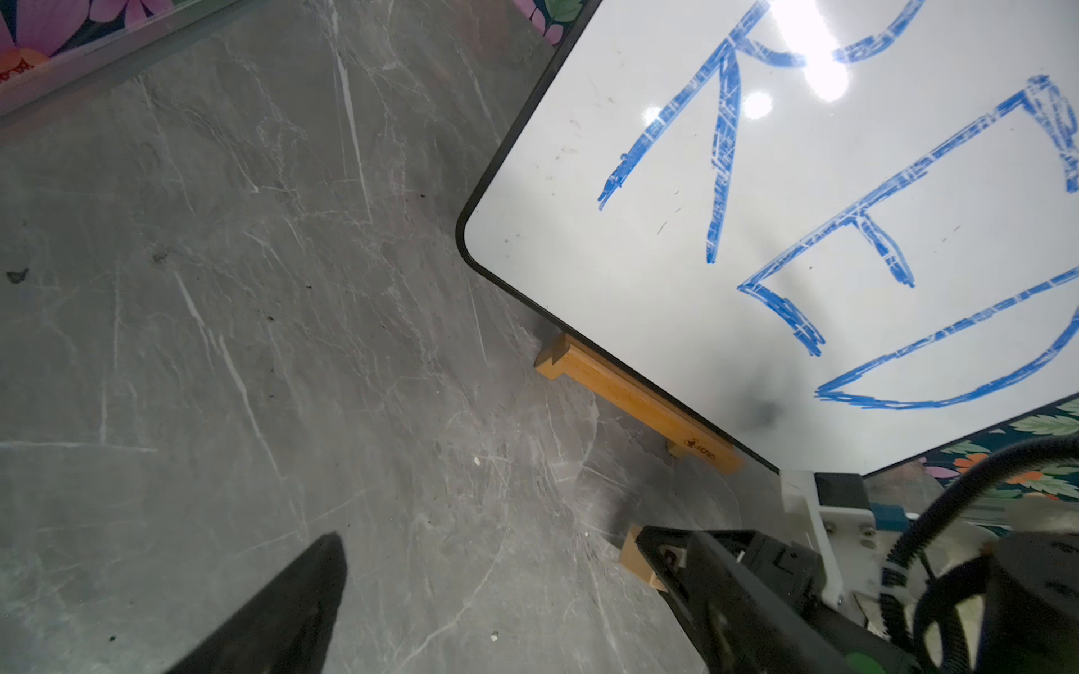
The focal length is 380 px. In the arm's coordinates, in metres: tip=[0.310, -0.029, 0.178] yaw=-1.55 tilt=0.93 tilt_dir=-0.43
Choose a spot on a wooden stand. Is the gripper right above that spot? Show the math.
Wooden stand: pixel (567, 356)
Where the gripper would land: (385, 510)
Error right in the picture ~ 0.097 m
Error up in the picture ~ 0.090 m
Picture right, in the arm's axes = (cos(yaw), sin(yaw)) = (cos(-1.55), sin(-1.55)) = (0.021, -1.000)
Picture up, in the arm's axes = (-sin(yaw), cos(yaw)) = (1.000, 0.021)
Move = error right * picture right + error up * picture up = 0.097 * (0.021, -1.000) + 0.090 * (1.000, 0.021) = (0.092, -0.095) m
Target = tip + move = (0.310, -0.029) + (0.092, -0.095) = (0.402, -0.124) m
Length of the move = sqrt(0.092**2 + (-0.095)**2) = 0.132 m
Lined up (within 0.02 m)? 0.132 >= 0.02, so no
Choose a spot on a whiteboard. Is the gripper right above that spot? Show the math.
Whiteboard: pixel (822, 263)
Where the gripper would land: (385, 510)
Error right in the picture ~ 0.198 m
Error up in the picture ~ 0.128 m
Picture right, in the arm's axes = (cos(yaw), sin(yaw)) = (cos(-1.55), sin(-1.55)) = (0.021, -1.000)
Picture up, in the arm's axes = (-sin(yaw), cos(yaw)) = (1.000, 0.021)
Move = error right * picture right + error up * picture up = 0.198 * (0.021, -1.000) + 0.128 * (1.000, 0.021) = (0.132, -0.195) m
Target = tip + move = (0.310, -0.029) + (0.132, -0.195) = (0.442, -0.224) m
Length of the move = sqrt(0.132**2 + (-0.195)**2) = 0.235 m
Lined up (within 0.02 m)? 0.235 >= 0.02, so no
